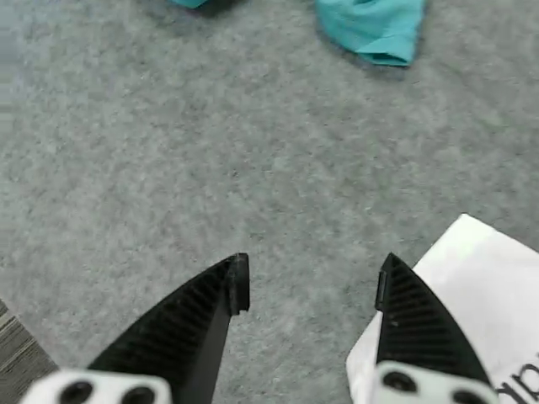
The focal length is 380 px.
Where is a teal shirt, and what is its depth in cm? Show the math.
Position in the image: (375, 29)
Edges: (324, 33), (418, 33)
Span in pixels = 418 - 324 = 94 px
True span: about 5.3 cm
Depth = focal length * true span / span in pixels = 380 * 5.3 / 94 = 21.4 cm
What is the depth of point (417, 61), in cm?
23.3
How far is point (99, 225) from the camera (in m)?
0.239
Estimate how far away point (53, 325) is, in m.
0.237
